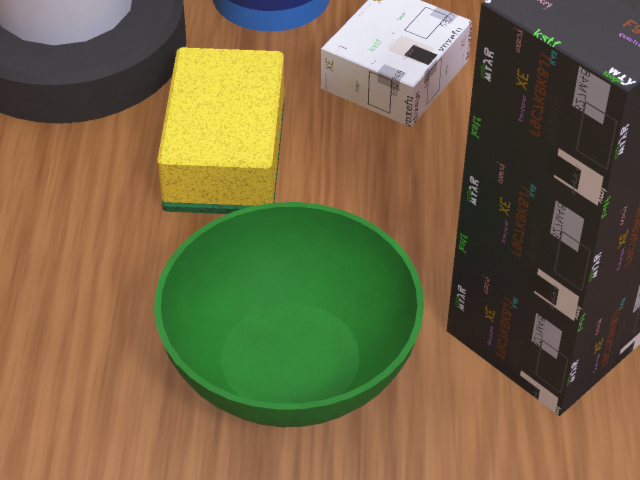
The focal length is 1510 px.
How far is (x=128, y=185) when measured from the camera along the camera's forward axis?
774 mm

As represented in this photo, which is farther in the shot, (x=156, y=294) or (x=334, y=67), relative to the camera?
(x=334, y=67)

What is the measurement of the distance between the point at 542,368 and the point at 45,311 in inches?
9.28

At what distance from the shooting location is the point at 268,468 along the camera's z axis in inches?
25.93

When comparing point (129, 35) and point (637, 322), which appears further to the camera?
point (129, 35)

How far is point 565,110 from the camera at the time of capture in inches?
22.11

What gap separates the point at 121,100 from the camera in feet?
2.62

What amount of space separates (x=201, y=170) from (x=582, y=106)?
0.788ft

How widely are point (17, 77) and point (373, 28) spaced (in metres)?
0.19

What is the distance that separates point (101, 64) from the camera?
78.4 cm

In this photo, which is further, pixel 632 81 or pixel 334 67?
pixel 334 67

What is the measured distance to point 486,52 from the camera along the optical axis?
0.58m

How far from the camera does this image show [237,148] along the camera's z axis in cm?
74.0

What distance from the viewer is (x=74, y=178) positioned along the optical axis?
2.549 feet

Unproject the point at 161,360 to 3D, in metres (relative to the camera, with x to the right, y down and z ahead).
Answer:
(-0.073, 0.056, 0.698)

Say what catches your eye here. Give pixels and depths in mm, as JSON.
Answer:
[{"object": "bowl", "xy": [289, 312], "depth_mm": 712}]

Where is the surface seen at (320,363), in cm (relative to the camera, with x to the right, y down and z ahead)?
(0.0, 5.7, 69.2)
